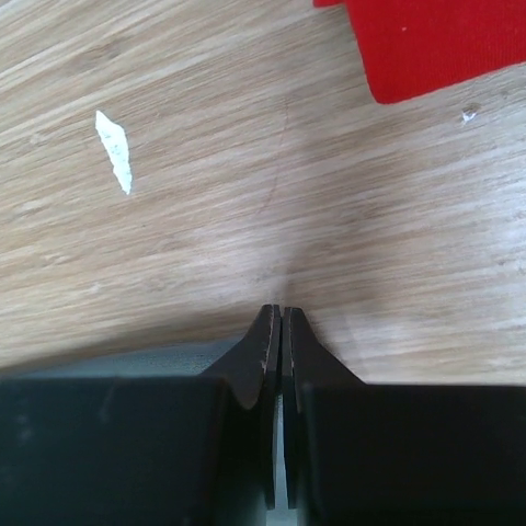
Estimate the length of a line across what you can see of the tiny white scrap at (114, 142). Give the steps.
True size ≈ 2.4 cm
Edge pixels: (103, 114), (131, 181)
Size in the image = √((131 - 103)² + (181 - 114)²) = 73 px
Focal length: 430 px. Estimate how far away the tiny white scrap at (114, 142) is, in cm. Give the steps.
Distance = focal length × true size / size in the image = 430 × 2.4 / 73 = 14.1 cm
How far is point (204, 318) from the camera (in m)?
0.172
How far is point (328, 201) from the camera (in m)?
0.140
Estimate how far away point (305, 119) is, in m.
0.132
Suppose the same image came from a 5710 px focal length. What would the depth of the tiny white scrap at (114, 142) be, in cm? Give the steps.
Distance = focal length × true size / size in the image = 5710 × 2.4 / 73 = 187.7 cm
